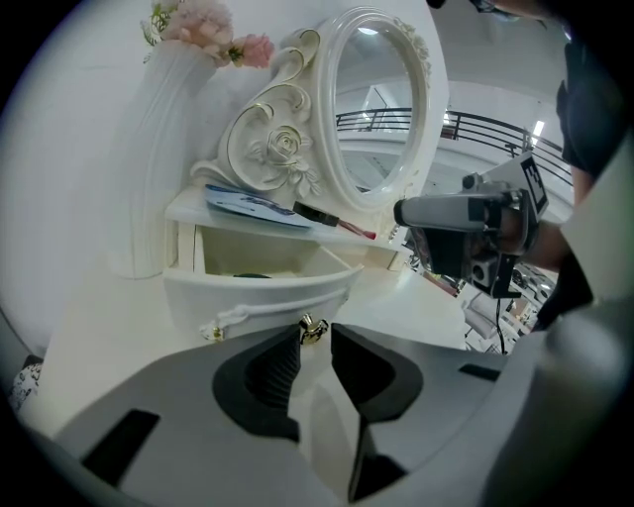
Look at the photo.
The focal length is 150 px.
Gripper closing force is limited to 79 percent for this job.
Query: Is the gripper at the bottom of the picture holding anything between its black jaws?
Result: No, the black jaws are open with nothing held between them.
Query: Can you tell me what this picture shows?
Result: A gripper with black jaws faces an ornate white vanity with a mirror and an open drawer, with pink flowers in a white vase to the left and another handheld device to the right.
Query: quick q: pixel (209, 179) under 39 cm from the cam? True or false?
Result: True
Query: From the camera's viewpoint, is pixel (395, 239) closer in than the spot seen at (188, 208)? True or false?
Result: False
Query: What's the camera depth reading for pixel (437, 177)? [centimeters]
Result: 272.0 cm
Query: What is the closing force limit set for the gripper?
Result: The gripper's closing force is limited to 79 percent.
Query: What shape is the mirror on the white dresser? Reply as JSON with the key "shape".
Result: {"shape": "oval"}
